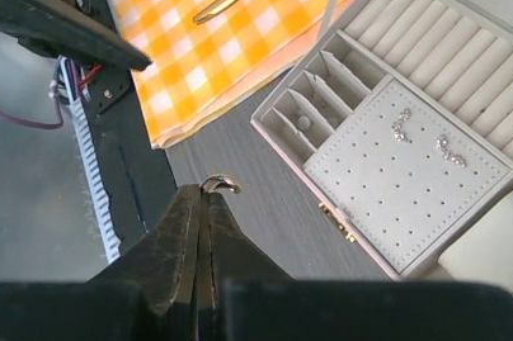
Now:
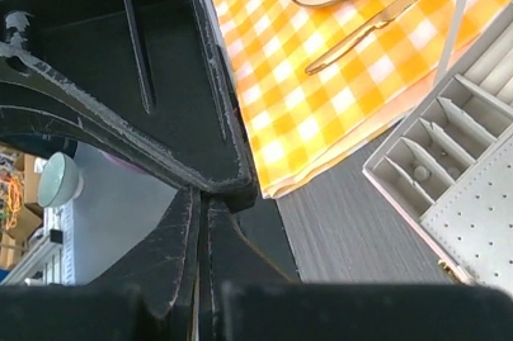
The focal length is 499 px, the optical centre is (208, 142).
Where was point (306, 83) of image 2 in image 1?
[194, 32]
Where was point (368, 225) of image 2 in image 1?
[254, 172]
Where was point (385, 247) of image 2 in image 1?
[269, 192]
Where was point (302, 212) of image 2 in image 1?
[191, 161]
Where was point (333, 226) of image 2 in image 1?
[221, 174]
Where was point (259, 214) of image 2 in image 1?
[148, 165]
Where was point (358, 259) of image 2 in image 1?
[245, 204]
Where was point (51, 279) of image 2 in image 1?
out of view
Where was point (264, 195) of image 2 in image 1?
[153, 145]
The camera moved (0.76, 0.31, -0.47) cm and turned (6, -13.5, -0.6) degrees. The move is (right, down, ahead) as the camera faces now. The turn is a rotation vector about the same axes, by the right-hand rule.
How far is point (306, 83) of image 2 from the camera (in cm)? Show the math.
Match in image 1: (194, 32)
Lens distortion: small
With the camera's turn undone = (194, 32) rotated by (-6, 13.5, 0.6) degrees = (313, 85)
Disparity in x = 313 - 306 = 7 px, too small to triangulate
Depth ≈ 59.5 cm
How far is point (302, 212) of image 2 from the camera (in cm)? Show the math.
Match in image 1: (191, 161)
Lens distortion: small
With the camera's turn undone = (191, 161) rotated by (-6, 13.5, 0.6) degrees = (310, 215)
Disparity in x = 310 - 302 = 8 px, too small to triangulate
Depth ≈ 54.3 cm
